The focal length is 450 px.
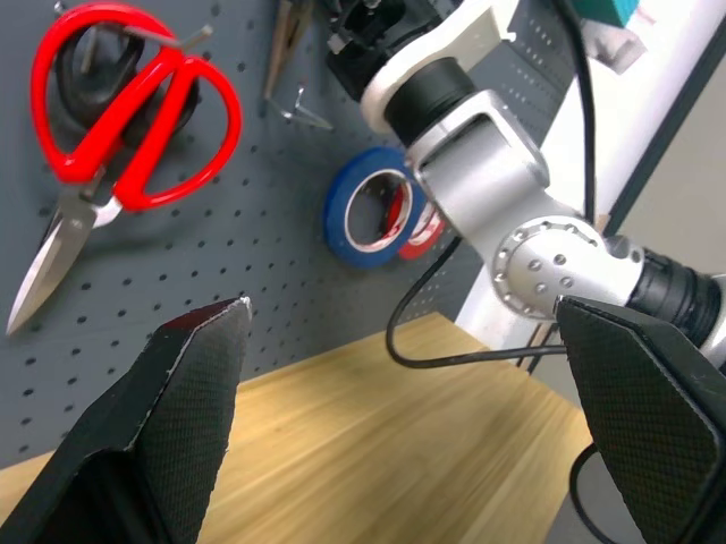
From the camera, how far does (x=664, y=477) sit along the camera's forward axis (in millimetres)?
67

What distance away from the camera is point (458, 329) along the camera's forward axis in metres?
0.711

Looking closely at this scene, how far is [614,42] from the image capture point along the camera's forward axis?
22.12 inches

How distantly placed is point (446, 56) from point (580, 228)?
110 millimetres

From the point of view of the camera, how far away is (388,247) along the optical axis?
447 millimetres

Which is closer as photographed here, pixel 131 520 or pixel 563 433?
pixel 131 520

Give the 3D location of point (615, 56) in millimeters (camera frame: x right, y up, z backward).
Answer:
(330, 285, -575)

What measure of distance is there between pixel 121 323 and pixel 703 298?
0.337m

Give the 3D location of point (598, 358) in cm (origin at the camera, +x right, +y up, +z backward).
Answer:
(4.6, -1.7, -8.7)

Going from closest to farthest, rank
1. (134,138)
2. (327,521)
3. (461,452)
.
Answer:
(134,138) → (327,521) → (461,452)

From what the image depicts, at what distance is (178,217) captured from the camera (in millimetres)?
287

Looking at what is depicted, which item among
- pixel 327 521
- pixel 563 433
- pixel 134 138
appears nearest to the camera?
pixel 134 138

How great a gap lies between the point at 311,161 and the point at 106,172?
0.563 feet

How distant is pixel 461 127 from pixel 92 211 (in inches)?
6.98

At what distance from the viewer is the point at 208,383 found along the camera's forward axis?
0.079 meters

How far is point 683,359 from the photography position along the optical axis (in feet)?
0.226

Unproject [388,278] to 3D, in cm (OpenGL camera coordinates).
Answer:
(3.1, -0.5, -53.9)

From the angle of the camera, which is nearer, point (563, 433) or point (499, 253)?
point (499, 253)

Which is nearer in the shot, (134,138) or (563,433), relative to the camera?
(134,138)

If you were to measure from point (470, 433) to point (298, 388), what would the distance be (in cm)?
19.9

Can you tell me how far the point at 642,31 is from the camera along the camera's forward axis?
54.0 centimetres

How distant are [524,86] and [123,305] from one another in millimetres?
499

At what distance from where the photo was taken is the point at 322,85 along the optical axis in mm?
312
